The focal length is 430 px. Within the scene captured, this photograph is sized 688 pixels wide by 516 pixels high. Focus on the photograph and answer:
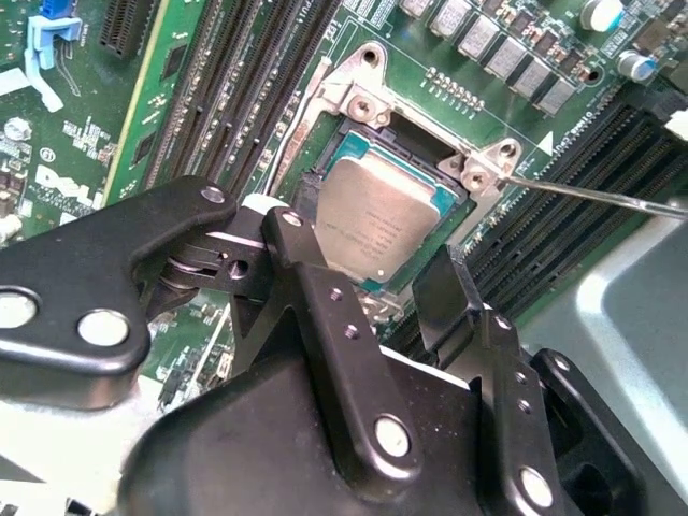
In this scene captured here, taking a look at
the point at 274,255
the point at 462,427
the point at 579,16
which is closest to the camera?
the point at 462,427

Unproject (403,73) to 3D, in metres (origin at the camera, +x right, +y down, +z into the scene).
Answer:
(0.019, -0.057, 0.133)

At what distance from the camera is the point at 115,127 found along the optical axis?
0.480 feet

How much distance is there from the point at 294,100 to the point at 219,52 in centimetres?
2.6

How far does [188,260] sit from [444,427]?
66 millimetres

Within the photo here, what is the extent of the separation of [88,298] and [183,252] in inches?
1.44

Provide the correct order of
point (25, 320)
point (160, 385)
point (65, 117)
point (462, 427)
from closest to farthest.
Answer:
point (25, 320), point (462, 427), point (65, 117), point (160, 385)

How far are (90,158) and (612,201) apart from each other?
0.551 ft

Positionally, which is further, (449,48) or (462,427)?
(449,48)

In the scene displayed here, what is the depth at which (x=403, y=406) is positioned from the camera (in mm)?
67

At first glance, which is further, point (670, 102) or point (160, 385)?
point (160, 385)

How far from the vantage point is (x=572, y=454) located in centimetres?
9.8

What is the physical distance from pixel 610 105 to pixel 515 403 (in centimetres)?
10.6

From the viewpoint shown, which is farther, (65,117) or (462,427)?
(65,117)

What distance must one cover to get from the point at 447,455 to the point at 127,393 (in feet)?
0.171

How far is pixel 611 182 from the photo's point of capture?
148mm

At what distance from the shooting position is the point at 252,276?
0.108 m

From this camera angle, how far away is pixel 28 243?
0.211 ft

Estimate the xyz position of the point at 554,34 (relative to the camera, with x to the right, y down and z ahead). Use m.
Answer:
(0.063, -0.065, 0.125)

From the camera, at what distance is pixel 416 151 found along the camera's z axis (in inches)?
5.73

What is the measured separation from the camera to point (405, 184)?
0.147 meters

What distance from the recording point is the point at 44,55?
0.395 feet

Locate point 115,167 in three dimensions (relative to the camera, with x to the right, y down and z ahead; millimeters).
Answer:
(-64, -25, 118)
